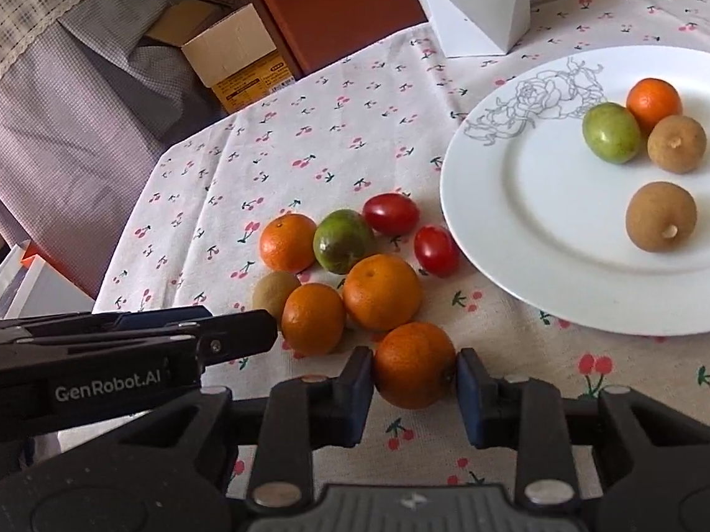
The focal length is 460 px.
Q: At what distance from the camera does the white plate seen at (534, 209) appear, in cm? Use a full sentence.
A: The white plate seen at (534, 209) sits 20.7 cm from the camera.
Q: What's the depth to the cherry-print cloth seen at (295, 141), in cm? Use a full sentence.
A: Measured from the camera, the cherry-print cloth seen at (295, 141) is 34.2 cm away.
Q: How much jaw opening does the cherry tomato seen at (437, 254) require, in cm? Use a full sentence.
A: A grasp on the cherry tomato seen at (437, 254) requires a jaw opening of about 1.7 cm.
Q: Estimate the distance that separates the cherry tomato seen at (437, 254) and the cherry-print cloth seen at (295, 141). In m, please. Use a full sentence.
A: distance from the cherry tomato seen at (437, 254) to the cherry-print cloth seen at (295, 141) is roughly 0.194 m
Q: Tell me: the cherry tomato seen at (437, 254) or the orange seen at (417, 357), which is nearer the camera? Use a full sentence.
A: Of the cherry tomato seen at (437, 254) and the orange seen at (417, 357), the one in front from the camera's view is the orange.
